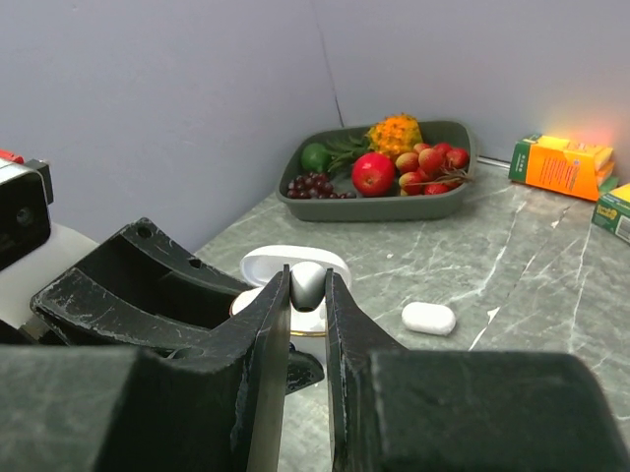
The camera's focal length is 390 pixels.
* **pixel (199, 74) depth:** 67 cm
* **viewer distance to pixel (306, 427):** 45 cm
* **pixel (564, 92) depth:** 60 cm
